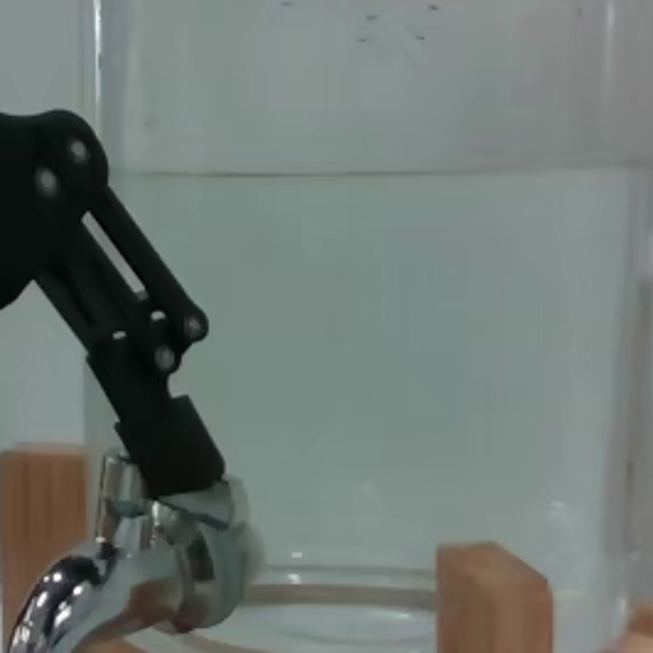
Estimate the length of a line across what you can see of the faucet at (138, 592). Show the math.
Real span ~ 4.2 cm
Edges: (66, 553), (204, 628)
Span in pixels = sqrt((204 - 66)**2 + (628 - 553)**2) = 157 px
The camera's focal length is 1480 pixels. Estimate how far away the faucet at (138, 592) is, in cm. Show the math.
Depth = focal length * real span / span in pixels = 1480 * 4.2 / 157 = 39.6 cm
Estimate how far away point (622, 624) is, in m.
0.398
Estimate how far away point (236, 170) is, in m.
0.361
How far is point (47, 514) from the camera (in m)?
0.460
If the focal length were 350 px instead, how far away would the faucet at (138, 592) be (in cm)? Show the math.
Depth = focal length * real span / span in pixels = 350 * 4.2 / 157 = 9.4 cm
